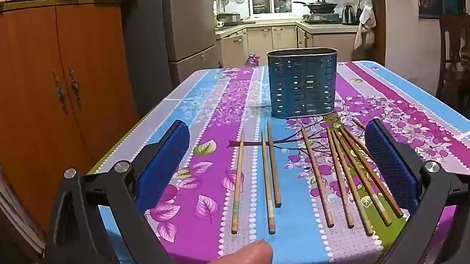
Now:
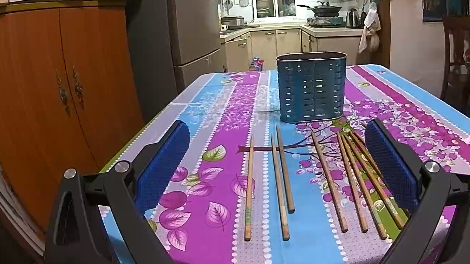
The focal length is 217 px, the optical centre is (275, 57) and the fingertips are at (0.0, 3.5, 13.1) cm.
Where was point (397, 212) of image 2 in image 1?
[384, 209]
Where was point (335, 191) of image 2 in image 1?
[323, 186]
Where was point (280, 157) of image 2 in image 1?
[270, 152]
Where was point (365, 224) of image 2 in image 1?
[351, 219]
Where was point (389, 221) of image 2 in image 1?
[375, 217]
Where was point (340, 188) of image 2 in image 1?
[327, 183]
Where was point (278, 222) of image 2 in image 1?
[264, 216]
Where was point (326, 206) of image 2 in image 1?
[313, 201]
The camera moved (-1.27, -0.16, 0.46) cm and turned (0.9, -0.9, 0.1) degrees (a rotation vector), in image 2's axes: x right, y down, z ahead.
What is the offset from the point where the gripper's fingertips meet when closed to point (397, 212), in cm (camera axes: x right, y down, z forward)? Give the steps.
Match in image 1: (384, 209)
Lens distortion: too large to triangulate
Depth by eye ≈ 18.6 cm
Right of the camera ≈ 15.2 cm
Down from the camera ≈ 19.4 cm
From the fingertips = (right, down, depth) - fingertips = (15.2, 19.4, 18.6) - (0.0, 3.5, 13.1) = (15.2, 15.9, 5.5) cm
Would closing now pinch that exact spot? no
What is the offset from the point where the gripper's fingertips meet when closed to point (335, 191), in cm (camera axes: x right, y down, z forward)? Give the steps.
Match in image 1: (323, 186)
Lens distortion: too large to triangulate
Depth by eye ≈ 24.5 cm
Right of the camera ≈ 8.1 cm
Down from the camera ≈ 18.1 cm
From the fingertips = (right, down, depth) - fingertips = (8.1, 18.1, 24.5) - (0.0, 3.5, 13.1) = (8.1, 14.6, 11.4) cm
Would closing now pinch that exact spot? no
